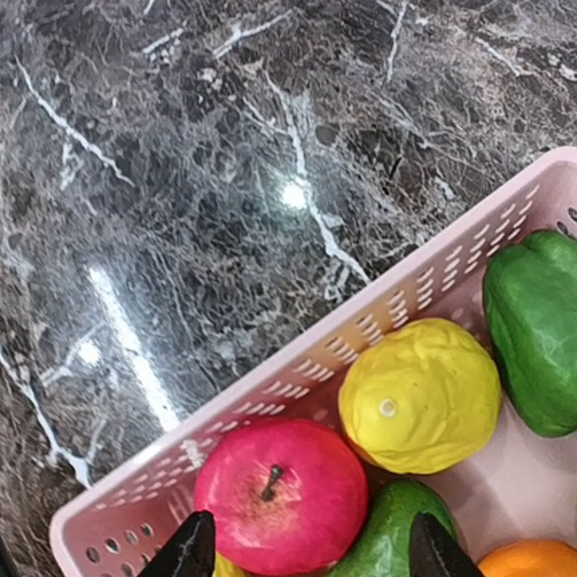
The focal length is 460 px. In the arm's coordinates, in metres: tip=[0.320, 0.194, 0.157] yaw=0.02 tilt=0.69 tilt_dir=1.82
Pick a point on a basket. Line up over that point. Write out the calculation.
Basket: pixel (514, 491)
Going straight down, the gripper lands at: (352, 476)
Offset right in the image ≈ 0.080 m
Offset up in the image ≈ -0.021 m
Image right, in the arm's axes = (cos(yaw), sin(yaw)) = (cos(0.02), sin(0.02)) = (1.000, 0.020)
Image up, in the arm's axes = (-sin(yaw), cos(yaw)) = (-0.020, 1.000)
Move = offset right × image right + offset up × image up = 0.080 × (1.000, 0.020) + (-0.021) × (-0.020, 1.000) = (0.080, -0.019) m
New position = tip + move = (0.320, 0.194) + (0.080, -0.019) = (0.400, 0.175) m
Length of the move = √(0.080² + (-0.019)²) = 0.082 m
Lined up before the move (within 0.02 m)? 0.082 ≥ 0.02, so no
